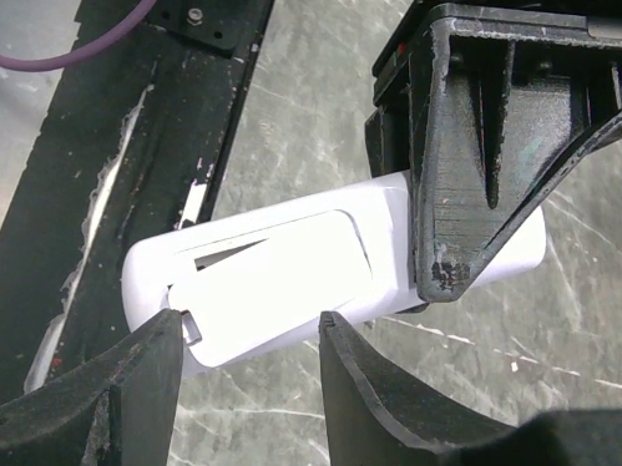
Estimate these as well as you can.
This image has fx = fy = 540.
How much distance lies between the surface at (x=13, y=408) and the surface at (x=226, y=459), point to point?
A) 14 cm B) 28 cm
B
Say the depth of the surface at (x=35, y=105).
A) 35 cm B) 19 cm
A
How far is the surface at (x=173, y=117) from me, looking through this camera?
A) 67 cm B) 38 cm
B
Which is nearer to the camera, would you say: the surface at (x=28, y=180) or the surface at (x=90, y=457)?
A) the surface at (x=28, y=180) B) the surface at (x=90, y=457)
B
When you look at this photo, can you tell me which of the two, the surface at (x=13, y=408) or the surface at (x=1, y=333), is positioned farther away from the camera that took it?
A) the surface at (x=13, y=408) B) the surface at (x=1, y=333)
B
i need the depth for the surface at (x=226, y=459)
A) 14 cm B) 34 cm C) 22 cm
B
